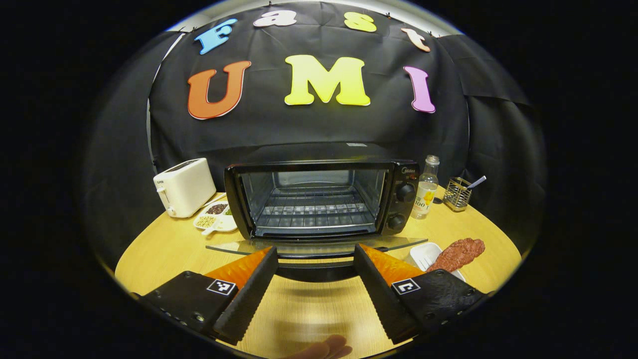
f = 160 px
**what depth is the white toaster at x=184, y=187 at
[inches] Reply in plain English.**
The white toaster at x=184, y=187 has a depth from the camera of 13.3 in.

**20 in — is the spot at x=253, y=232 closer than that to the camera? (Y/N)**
Y

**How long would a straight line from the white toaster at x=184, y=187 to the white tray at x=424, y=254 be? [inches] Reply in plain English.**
The distance separating the white toaster at x=184, y=187 and the white tray at x=424, y=254 is roughly 23.7 in.

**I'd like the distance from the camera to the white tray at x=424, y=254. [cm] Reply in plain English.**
The white tray at x=424, y=254 has a depth from the camera of 21.1 cm.

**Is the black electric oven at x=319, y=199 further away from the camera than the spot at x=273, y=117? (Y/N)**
N

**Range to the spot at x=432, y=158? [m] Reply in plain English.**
The distance between the lens and the spot at x=432, y=158 is 0.295 m.

